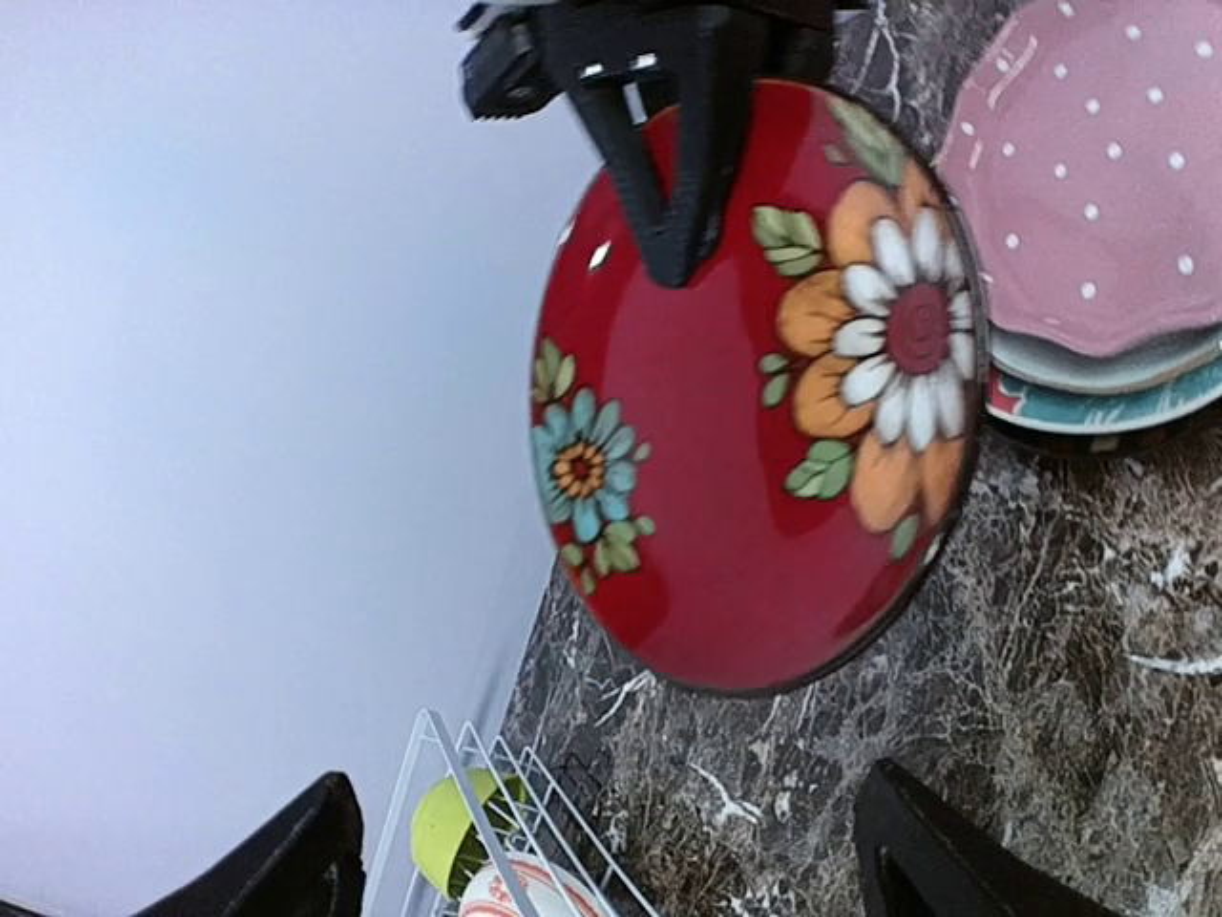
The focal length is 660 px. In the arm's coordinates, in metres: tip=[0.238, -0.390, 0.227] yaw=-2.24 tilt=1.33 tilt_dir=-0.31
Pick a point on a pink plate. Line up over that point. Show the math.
Pink plate: at (1079, 161)
Spot straight below the gripper: (1066, 803)
Error right in the picture ≈ 0.142 m
Error up in the picture ≈ 0.207 m
Picture right, in the arm's axes = (cos(yaw), sin(yaw)) = (cos(-2.24), sin(-2.24)) = (-0.620, -0.784)
Picture up, in the arm's axes = (-sin(yaw), cos(yaw)) = (0.784, -0.620)
Move = error right * picture right + error up * picture up = 0.142 * (-0.620, -0.784) + 0.207 * (0.784, -0.620) = (0.074, -0.240) m
Target = tip + move = (0.238, -0.390) + (0.074, -0.240) = (0.312, -0.630) m
Distance to move = sqrt(0.074^2 + (-0.240)^2) = 0.251 m
Lined up before the move (within 0.02 m)? 0.251 >= 0.02, so no
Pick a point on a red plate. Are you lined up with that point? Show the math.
Red plate: at (753, 438)
Spot straight below the gripper: (1066, 803)
Error right in the picture ≈ 0.009 m (measured in the arm's xy plane; from this camera angle, the point appears left of the landing spot)
Error up in the picture ≈ 0.093 m
Picture right, in the arm's axes = (cos(yaw), sin(yaw)) = (cos(-2.24), sin(-2.24)) = (-0.620, -0.784)
Picture up, in the arm's axes = (-sin(yaw), cos(yaw)) = (0.784, -0.620)
Move = error right * picture right + error up * picture up = 0.009 * (-0.620, -0.784) + 0.093 * (0.784, -0.620) = (0.067, -0.065) m
Target = tip + move = (0.238, -0.390) + (0.067, -0.065) = (0.305, -0.455) m
Distance to move = sqrt(0.067^2 + (-0.065)^2) = 0.093 m
Lined up (within 0.02 m)? 0.093 >= 0.02, so no
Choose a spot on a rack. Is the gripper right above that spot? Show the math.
Rack: at (554, 831)
Spot straight below the gripper: (1066, 803)
Error right in the picture ≈ -0.365 m
Error up in the picture ≈ 0.063 m (measured in the arm's xy plane; from this camera angle, the point appears below the landing spot)
Picture right, in the arm's axes = (cos(yaw), sin(yaw)) = (cos(-2.24), sin(-2.24)) = (-0.620, -0.784)
Picture up, in the arm's axes = (-sin(yaw), cos(yaw)) = (0.784, -0.620)
Move = error right * picture right + error up * picture up = -0.365 * (-0.620, -0.784) + 0.063 * (0.784, -0.620) = (0.276, 0.247) m
Target = tip + move = (0.238, -0.390) + (0.276, 0.247) = (0.514, -0.143) m
Distance to move = sqrt(0.276^2 + 0.247^2) = 0.370 m
Lined up (within 0.02 m)? 0.370 >= 0.02, so no
